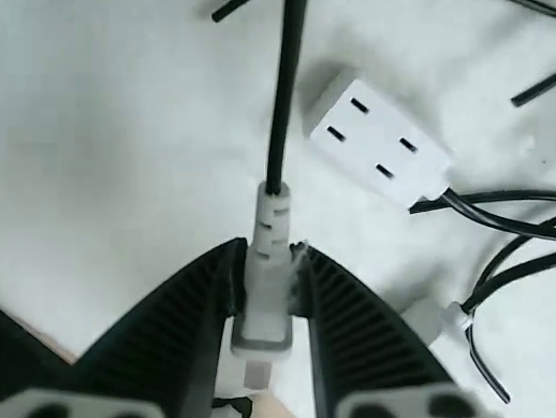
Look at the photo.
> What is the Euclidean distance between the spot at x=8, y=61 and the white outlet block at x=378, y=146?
Approximately 131 mm.
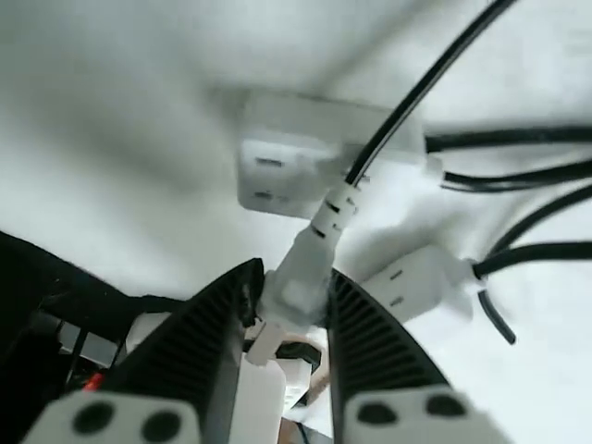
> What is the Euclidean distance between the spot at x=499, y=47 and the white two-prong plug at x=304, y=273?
Approximately 74 mm.
